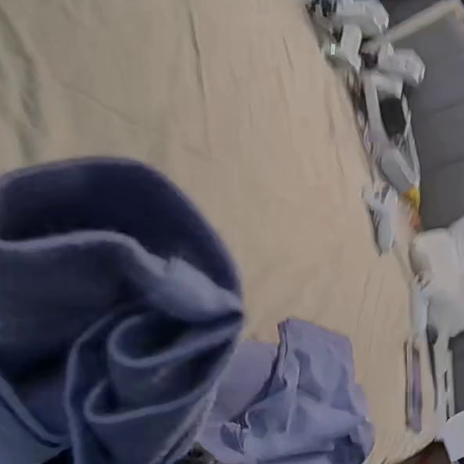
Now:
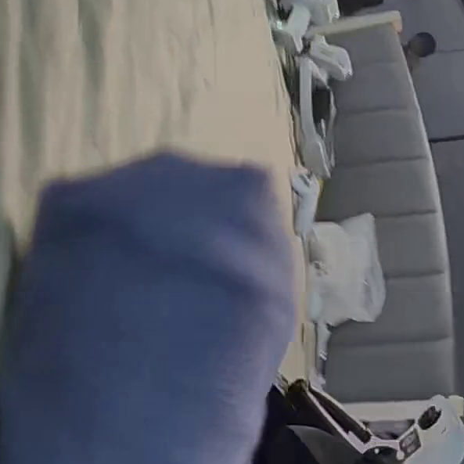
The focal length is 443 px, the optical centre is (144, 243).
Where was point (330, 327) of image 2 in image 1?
[450, 338]
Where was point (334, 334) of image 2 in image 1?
[457, 344]
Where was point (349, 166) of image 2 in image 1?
[443, 167]
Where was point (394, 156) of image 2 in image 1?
out of view
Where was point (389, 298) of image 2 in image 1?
out of view
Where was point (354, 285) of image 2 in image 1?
out of view
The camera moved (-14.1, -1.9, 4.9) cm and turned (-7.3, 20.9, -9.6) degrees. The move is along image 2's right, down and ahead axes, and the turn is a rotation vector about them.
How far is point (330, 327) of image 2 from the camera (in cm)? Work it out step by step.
In image 1: (450, 338)
Lens distortion: too large to triangulate
Depth: about 104.6 cm
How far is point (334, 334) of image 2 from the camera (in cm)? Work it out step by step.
In image 1: (457, 344)
Lens distortion: too large to triangulate
Depth: about 103.8 cm
